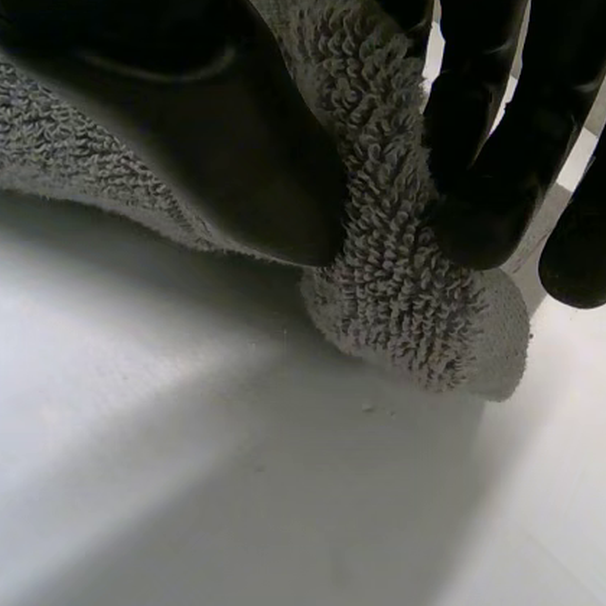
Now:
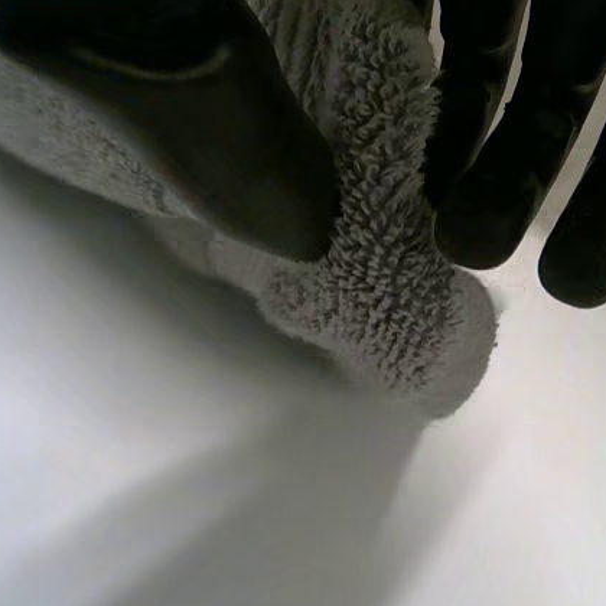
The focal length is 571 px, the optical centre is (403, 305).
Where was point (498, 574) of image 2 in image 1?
out of view
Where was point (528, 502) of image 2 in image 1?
out of view
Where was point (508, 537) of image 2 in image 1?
out of view
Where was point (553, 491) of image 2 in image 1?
out of view
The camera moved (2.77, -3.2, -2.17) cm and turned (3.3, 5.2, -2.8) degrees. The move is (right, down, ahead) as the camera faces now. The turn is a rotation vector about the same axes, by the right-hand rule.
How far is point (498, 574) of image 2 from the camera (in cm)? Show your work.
Match in image 1: out of view, so can't triangulate
Depth ≈ 24.9 cm
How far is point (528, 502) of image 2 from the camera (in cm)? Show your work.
Match in image 1: out of view, so can't triangulate
Depth ≈ 29.6 cm
